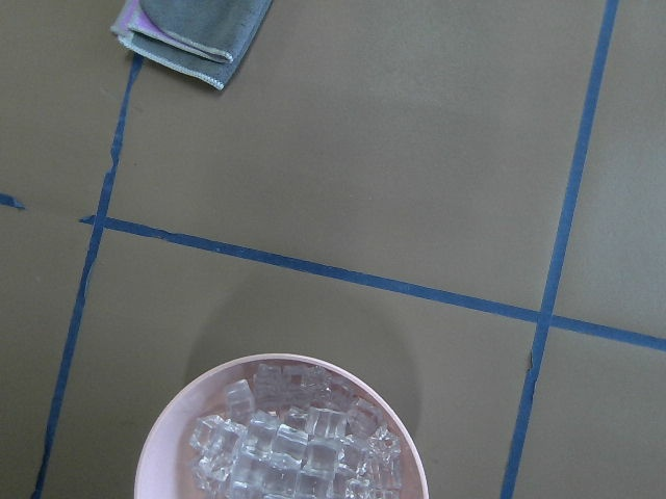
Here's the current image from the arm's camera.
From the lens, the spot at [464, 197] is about forty-two centimetres away.
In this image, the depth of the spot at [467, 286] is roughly forty-one centimetres.
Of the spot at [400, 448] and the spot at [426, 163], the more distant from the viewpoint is the spot at [426, 163].
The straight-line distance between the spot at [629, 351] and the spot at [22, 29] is sixty-two centimetres.
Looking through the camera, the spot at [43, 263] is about forty-four centimetres away.
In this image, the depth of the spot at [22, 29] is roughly forty-five centimetres.
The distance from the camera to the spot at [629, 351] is forty centimetres.
